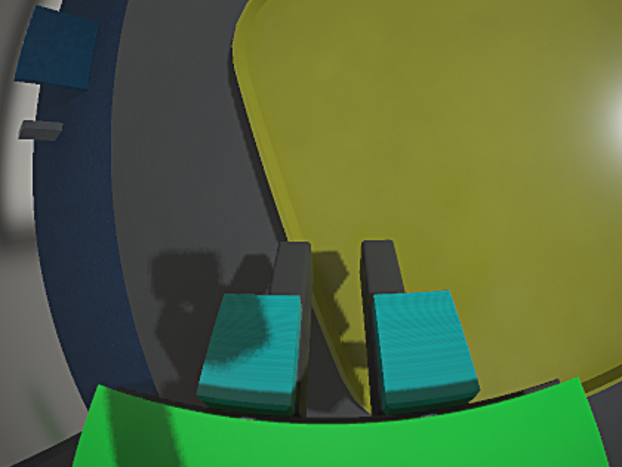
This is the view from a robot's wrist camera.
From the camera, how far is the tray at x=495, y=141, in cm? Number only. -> 10.8
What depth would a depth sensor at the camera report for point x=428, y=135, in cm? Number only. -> 12.1
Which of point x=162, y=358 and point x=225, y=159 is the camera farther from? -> point x=162, y=358
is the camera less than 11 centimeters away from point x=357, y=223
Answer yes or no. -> no
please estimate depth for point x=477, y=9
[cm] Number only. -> 9.8
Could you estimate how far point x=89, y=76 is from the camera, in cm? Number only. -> 152.1
